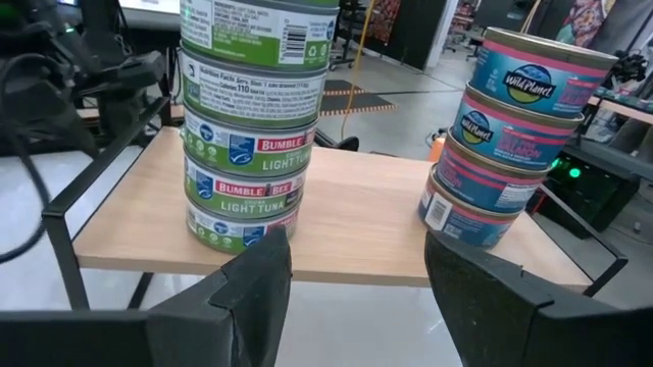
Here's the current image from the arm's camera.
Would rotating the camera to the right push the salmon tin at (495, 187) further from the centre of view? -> no
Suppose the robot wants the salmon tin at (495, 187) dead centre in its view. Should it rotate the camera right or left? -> right
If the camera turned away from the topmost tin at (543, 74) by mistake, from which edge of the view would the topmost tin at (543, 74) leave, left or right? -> right
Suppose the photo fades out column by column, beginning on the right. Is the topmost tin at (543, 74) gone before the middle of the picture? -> yes
